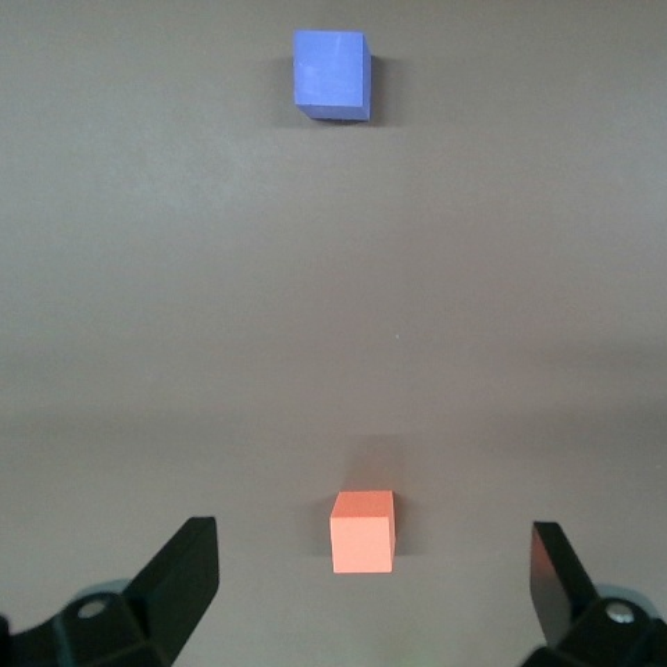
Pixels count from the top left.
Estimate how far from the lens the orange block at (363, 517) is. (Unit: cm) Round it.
55
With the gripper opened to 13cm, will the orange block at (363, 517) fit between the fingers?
Yes
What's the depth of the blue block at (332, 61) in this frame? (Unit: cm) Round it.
46
